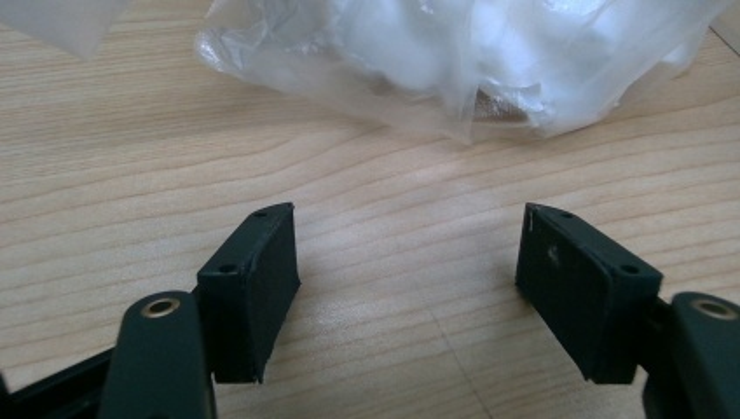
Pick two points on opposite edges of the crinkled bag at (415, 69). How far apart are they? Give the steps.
Real span ~ 14.8 cm
Edge pixels: (219, 69), (681, 69)
Span in pixels = 681 - 219 = 462 px
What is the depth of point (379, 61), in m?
0.114
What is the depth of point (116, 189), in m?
0.122
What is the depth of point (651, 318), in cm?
6.6
